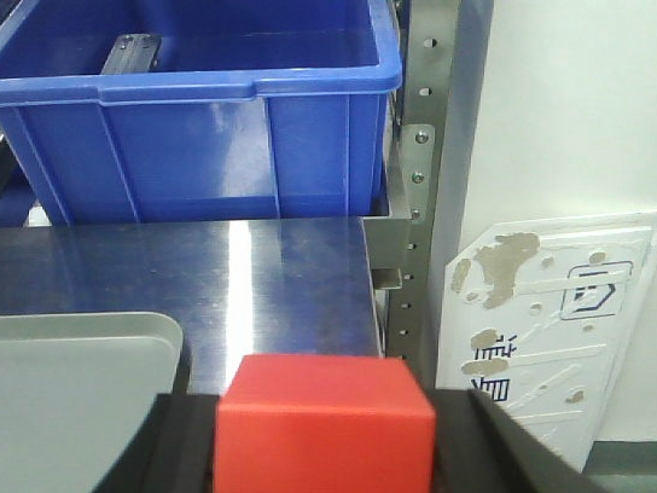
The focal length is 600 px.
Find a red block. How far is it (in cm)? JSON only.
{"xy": [324, 441], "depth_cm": 8.6}
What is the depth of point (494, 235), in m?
0.828
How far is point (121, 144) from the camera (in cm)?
51.2
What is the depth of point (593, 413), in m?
1.070
